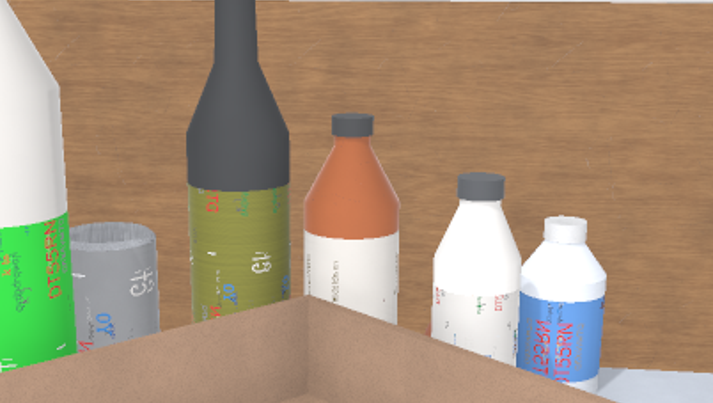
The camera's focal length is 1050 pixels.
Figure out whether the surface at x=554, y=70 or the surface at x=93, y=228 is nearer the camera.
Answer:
the surface at x=93, y=228
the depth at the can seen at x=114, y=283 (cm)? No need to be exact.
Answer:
about 76 cm
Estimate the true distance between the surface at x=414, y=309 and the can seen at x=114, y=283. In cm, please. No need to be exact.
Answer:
about 51 cm
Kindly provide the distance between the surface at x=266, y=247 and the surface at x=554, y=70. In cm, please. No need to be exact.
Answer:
about 49 cm
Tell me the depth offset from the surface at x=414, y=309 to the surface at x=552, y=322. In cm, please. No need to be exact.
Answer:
about -46 cm
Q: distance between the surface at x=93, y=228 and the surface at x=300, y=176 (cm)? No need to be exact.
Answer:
about 41 cm
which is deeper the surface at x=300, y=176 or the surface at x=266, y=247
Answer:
the surface at x=300, y=176
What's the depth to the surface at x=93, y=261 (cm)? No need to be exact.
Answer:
about 76 cm
